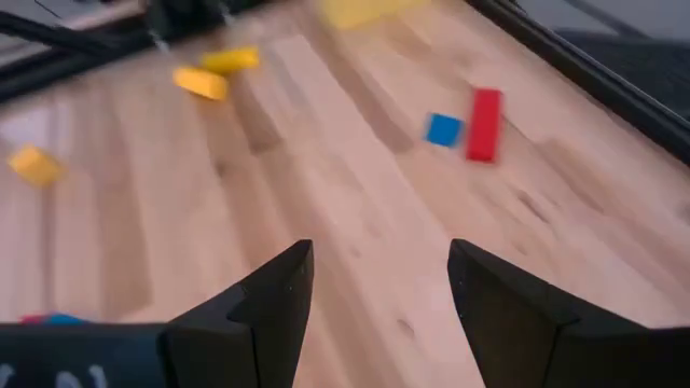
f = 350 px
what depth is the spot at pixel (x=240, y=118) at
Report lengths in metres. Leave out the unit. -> 0.426
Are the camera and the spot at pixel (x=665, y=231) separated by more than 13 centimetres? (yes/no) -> Yes.
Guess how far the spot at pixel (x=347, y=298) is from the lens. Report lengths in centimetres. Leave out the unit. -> 29.1
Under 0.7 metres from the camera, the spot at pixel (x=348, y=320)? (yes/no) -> Yes.
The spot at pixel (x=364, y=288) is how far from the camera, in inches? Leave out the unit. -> 11.6
